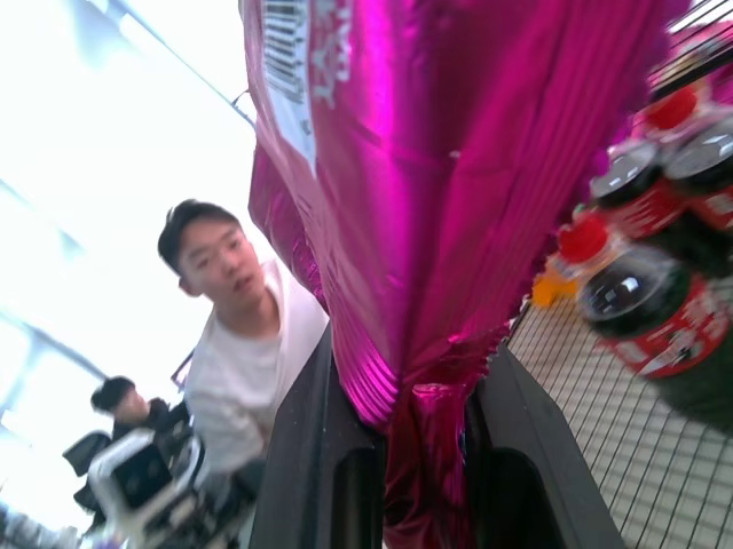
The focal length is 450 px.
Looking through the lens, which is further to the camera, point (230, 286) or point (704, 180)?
point (230, 286)

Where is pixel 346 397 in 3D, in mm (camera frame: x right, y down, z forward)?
(-2, 18, 65)

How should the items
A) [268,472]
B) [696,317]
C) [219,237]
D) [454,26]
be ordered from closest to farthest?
[454,26] < [268,472] < [696,317] < [219,237]

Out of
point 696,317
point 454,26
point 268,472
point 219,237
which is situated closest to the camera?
point 454,26

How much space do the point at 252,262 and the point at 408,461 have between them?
2.639 feet

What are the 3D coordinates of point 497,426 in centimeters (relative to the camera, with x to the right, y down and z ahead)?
(1.9, 2.1, 6.3)

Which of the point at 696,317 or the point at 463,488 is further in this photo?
the point at 696,317

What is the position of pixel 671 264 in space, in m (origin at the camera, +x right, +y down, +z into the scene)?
(0.162, -0.005, 0.234)

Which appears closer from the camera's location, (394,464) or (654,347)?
(394,464)

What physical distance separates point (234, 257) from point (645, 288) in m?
0.693

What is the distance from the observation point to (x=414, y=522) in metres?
0.070

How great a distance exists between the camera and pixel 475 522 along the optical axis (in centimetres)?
6.7

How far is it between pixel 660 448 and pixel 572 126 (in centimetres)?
32.2

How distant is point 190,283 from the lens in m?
0.820

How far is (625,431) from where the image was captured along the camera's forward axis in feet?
1.039

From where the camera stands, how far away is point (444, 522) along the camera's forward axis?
68 mm

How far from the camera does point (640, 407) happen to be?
32.1 cm

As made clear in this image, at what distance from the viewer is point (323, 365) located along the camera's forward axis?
71 millimetres

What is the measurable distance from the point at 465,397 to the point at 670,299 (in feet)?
0.712

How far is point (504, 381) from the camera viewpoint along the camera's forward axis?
2.74 inches

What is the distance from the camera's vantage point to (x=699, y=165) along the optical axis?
0.270 metres
